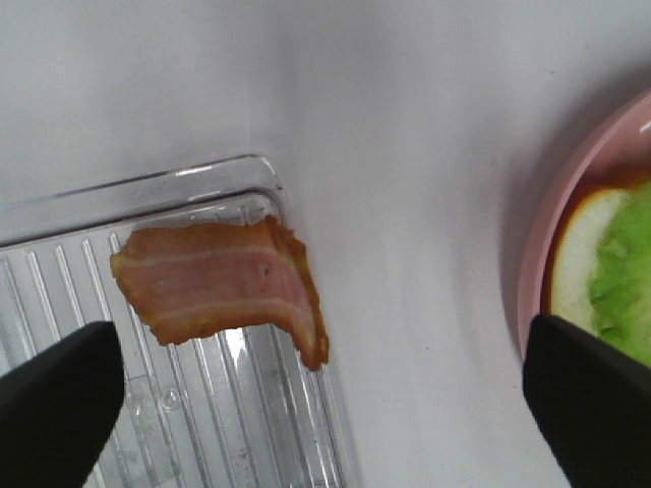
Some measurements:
The camera sees the spot at (237, 125) at a depth of 22 cm.
The spot at (53, 392) lies at roughly 9 cm from the camera.
From where the picture was taken, the spot at (312, 456) is about 23 cm away.
The spot at (53, 392) and the spot at (76, 172) are 14 cm apart.
Straight-line distance, the spot at (237, 125) to the spot at (288, 58): 4 cm.
